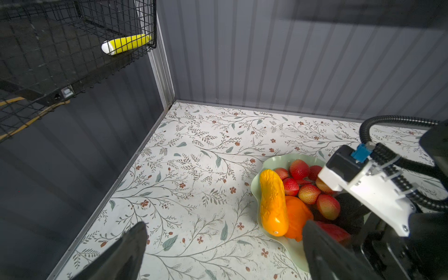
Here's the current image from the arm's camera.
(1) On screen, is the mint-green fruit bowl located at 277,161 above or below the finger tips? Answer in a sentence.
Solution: The mint-green fruit bowl located at 277,161 appears above the finger tips in the image.
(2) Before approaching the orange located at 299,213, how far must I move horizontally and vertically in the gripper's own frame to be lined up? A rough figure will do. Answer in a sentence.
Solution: To center the orange located at 299,213 on the tool axis, the gripper moves 0.14 m right and 0.15 m down.
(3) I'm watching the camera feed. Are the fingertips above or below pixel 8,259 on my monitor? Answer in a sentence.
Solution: The fingertips appear above pixel 8,259 in the camera image.
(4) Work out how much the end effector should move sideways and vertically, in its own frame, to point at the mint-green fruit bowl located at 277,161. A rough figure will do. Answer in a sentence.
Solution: To line the gripper up with the mint-green fruit bowl located at 277,161 in its own frame, it should move 0.13 m right and 0.13 m down.
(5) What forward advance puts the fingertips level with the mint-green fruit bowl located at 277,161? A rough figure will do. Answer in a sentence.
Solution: Only counting the approach direction, the mint-green fruit bowl is forward of the fingertip plane by 0.26 m.
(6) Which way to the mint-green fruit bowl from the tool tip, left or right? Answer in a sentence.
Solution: With respect to the fingers, the mint-green fruit bowl is located on the right.
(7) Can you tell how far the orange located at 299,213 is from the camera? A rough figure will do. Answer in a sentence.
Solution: Relative to the camera, the orange located at 299,213 sits at a depth of 0.28 m.
